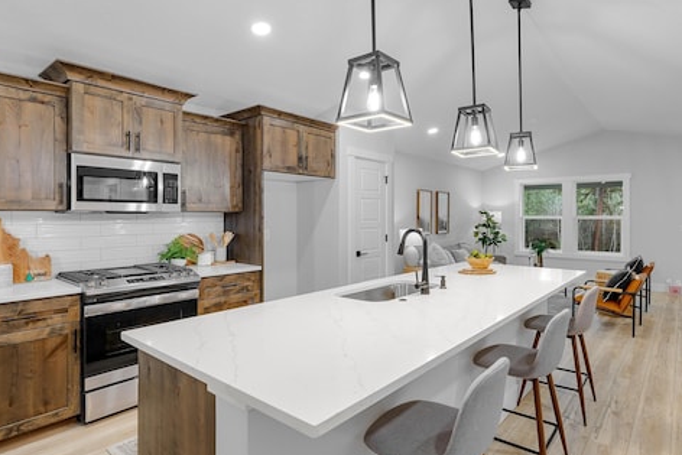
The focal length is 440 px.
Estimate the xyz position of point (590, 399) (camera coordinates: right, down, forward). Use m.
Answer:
(1.84, 1.26, 3.12)

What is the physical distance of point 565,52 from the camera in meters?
4.10

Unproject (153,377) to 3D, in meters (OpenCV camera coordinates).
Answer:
(-0.72, 0.58, 1.79)

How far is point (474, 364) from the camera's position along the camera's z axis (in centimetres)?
228

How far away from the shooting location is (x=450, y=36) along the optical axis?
3.84 metres

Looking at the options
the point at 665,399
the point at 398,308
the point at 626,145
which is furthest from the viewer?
the point at 626,145

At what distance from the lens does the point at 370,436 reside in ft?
4.91

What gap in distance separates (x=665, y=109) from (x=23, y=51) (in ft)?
21.4

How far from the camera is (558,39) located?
3842mm

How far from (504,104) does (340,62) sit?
2662mm

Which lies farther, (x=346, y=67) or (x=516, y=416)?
(x=346, y=67)

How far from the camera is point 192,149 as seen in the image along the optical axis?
3.85 meters

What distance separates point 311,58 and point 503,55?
197 centimetres

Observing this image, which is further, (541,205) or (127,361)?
(541,205)

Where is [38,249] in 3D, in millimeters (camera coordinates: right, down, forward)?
(-2113, 148, 3298)

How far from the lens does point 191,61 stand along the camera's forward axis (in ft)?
11.1

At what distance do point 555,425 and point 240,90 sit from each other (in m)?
3.45

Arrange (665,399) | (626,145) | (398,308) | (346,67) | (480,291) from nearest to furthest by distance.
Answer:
(398,308) < (480,291) < (665,399) < (346,67) < (626,145)

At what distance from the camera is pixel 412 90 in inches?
184

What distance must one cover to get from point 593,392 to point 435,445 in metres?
2.22

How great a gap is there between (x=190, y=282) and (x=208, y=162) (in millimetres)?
1124

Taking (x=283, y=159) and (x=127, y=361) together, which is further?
(x=283, y=159)

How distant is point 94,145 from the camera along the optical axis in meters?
3.16
